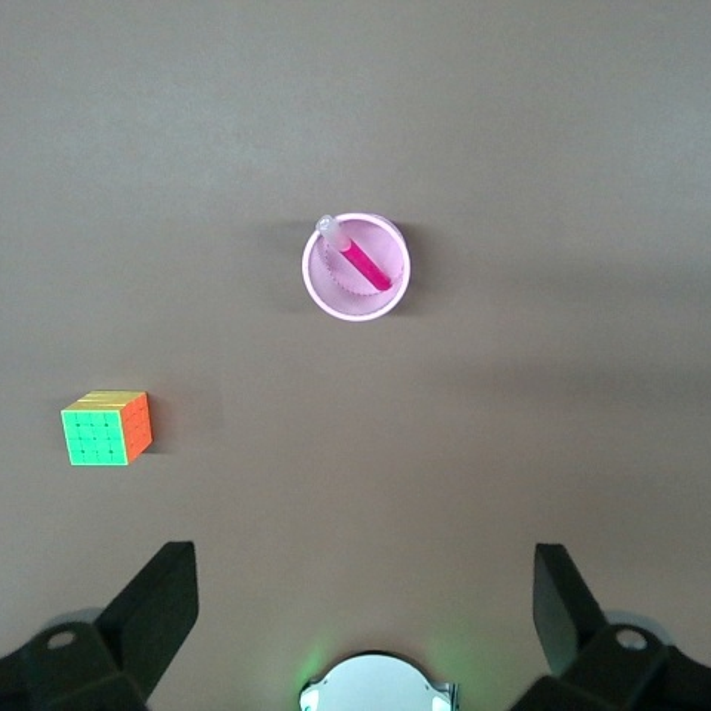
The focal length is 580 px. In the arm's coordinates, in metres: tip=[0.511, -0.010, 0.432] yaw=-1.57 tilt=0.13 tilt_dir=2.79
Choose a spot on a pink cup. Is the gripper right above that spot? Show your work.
Pink cup: pixel (353, 274)
Where the gripper would land: (409, 333)
Gap right in the image ~ -0.054 m
Gap up in the image ~ 0.062 m
Image right, in the arm's axes = (cos(yaw), sin(yaw)) = (cos(-1.57), sin(-1.57)) = (0.001, -1.000)
Image up, in the arm's axes = (-sin(yaw), cos(yaw)) = (1.000, 0.001)
Move = gap right * image right + gap up * image up = -0.054 * (0.001, -1.000) + 0.062 * (1.000, 0.001) = (0.062, 0.054) m
Goal = tip + move = (0.511, -0.010) + (0.062, 0.054) = (0.573, 0.044) m
Distance to move = sqrt(0.062**2 + 0.054**2) = 0.082 m
Lined up (within 0.02 m)? 0.082 >= 0.02, so no
